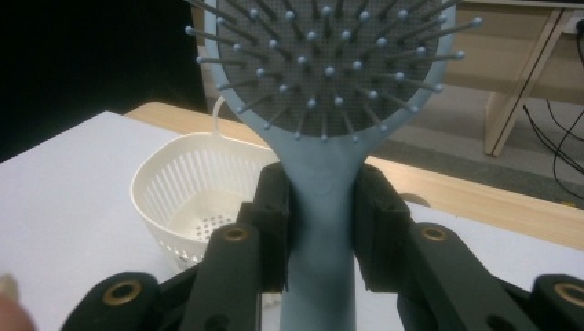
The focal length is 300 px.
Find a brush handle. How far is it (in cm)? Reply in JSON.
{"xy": [321, 207], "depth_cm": 8.9}
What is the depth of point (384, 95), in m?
0.079
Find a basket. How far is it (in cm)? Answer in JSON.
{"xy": [200, 200], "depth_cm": 33.3}
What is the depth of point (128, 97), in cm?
137.1
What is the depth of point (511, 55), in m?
1.272
